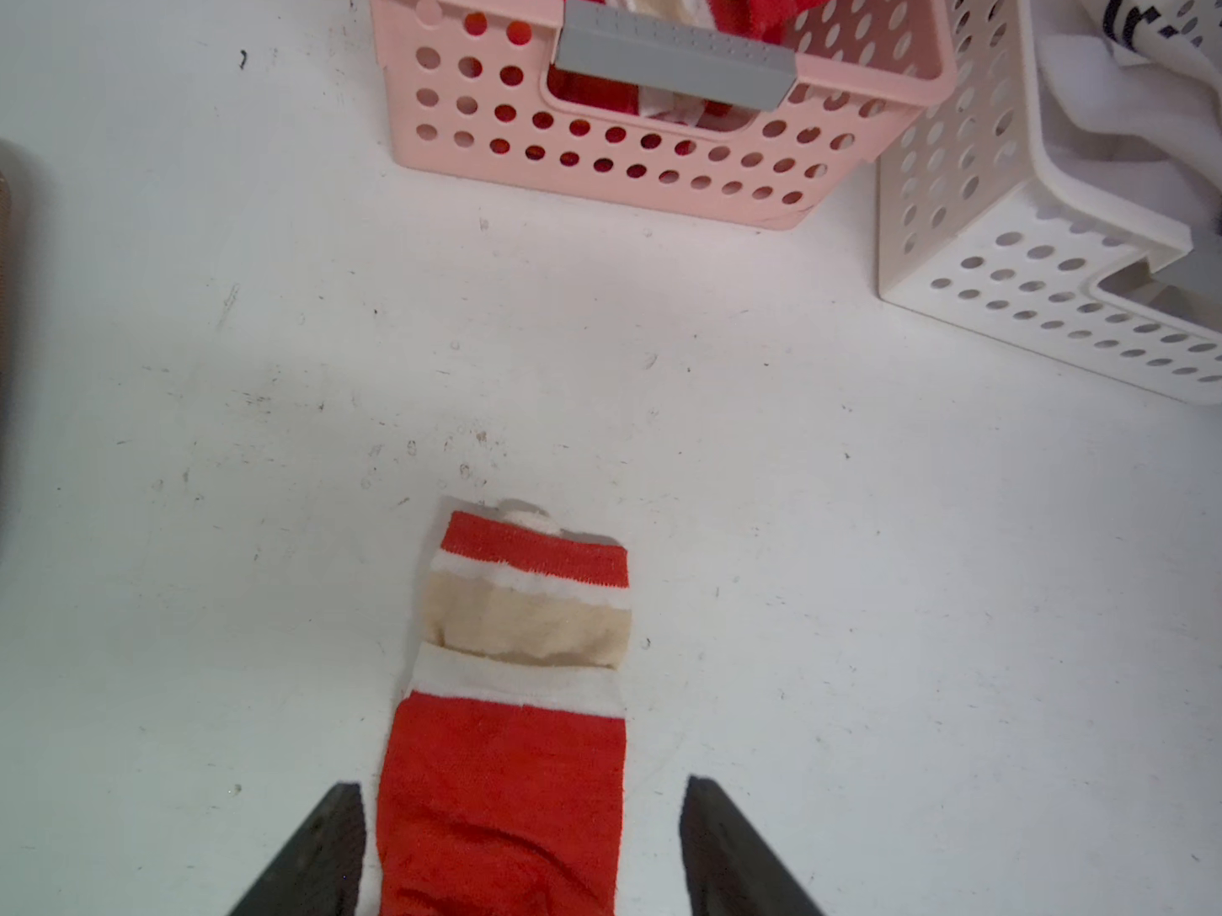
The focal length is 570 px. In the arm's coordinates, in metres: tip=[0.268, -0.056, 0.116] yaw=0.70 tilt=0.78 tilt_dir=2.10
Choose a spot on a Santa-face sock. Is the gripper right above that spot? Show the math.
Santa-face sock: pixel (502, 746)
Spot straight below the gripper: (477, 744)
Gap right in the picture ≈ 0.009 m
Gap up in the picture ≈ -0.001 m
Picture right, in the arm's axes = (cos(yaw), sin(yaw)) = (cos(0.70), sin(0.70)) = (0.765, 0.644)
Picture up, in the arm's axes = (-sin(yaw), cos(yaw)) = (-0.644, 0.765)
Move = gap right × picture right + gap up × picture up = 0.009 × (0.765, 0.644) + (-0.001) × (-0.644, 0.765) = (0.008, 0.005) m
New position = tip + move = (0.268, -0.056) + (0.008, 0.005) = (0.276, -0.051) m
Distance to move = √(0.008² + 0.005²) = 0.009 m
Lined up (within 0.02 m)? 0.009 < 0.02, so yes
